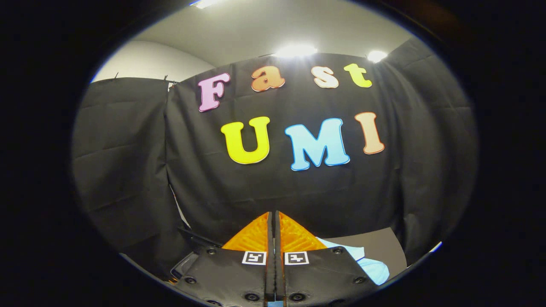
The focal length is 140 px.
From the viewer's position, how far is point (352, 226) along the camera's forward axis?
773 millimetres

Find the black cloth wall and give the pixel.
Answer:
(128, 170)

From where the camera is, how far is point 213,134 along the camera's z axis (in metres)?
0.864

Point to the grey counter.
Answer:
(384, 243)

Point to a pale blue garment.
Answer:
(375, 268)

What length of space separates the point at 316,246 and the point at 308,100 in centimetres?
88.4

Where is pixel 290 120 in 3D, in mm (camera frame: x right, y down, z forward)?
(81, -267, 814)

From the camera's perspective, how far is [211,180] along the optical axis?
2.846 ft

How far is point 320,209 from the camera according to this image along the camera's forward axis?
80.7 cm

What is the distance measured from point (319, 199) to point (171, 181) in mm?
1026

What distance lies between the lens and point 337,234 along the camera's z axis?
2.605 ft

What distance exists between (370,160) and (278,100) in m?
0.738

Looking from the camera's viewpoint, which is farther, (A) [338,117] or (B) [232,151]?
(B) [232,151]

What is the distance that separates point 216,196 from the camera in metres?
0.871

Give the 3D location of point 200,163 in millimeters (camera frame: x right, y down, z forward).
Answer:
(-526, 36, 859)

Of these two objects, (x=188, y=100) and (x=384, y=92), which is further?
(x=188, y=100)

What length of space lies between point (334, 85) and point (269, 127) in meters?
0.560

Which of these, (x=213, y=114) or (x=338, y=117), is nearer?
(x=338, y=117)

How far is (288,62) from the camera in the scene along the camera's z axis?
794 millimetres

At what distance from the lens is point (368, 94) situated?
713mm
